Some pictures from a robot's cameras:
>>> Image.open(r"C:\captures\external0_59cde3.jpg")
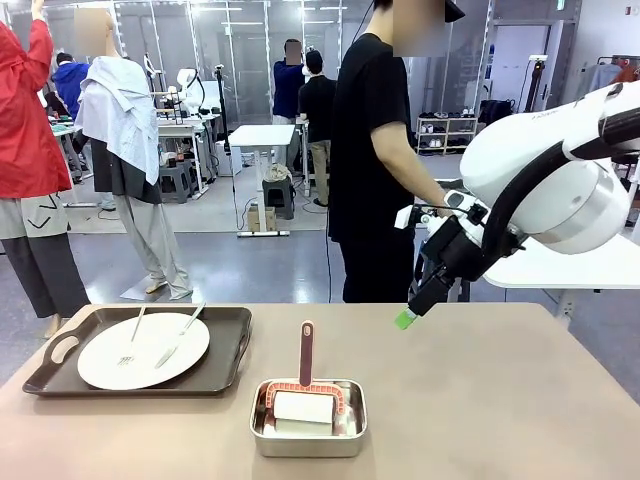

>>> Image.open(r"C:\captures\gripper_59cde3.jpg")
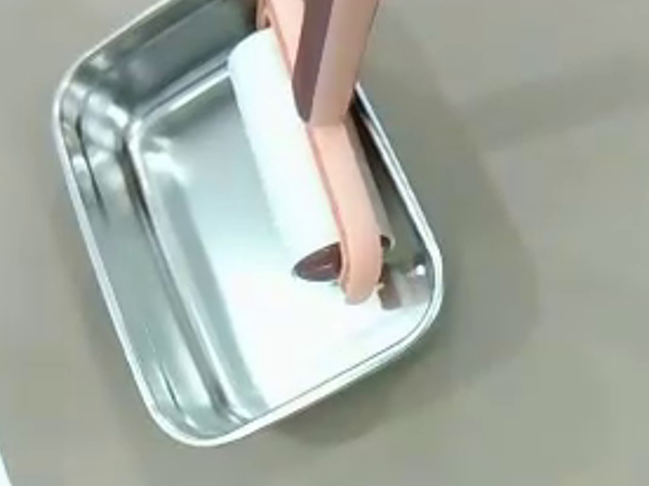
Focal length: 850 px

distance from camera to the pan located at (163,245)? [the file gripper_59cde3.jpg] 39.2 cm.
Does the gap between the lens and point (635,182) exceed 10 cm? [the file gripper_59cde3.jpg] Yes.
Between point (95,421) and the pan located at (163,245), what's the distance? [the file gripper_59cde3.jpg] 9.0 cm.
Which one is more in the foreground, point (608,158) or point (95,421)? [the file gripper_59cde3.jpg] Point (608,158).
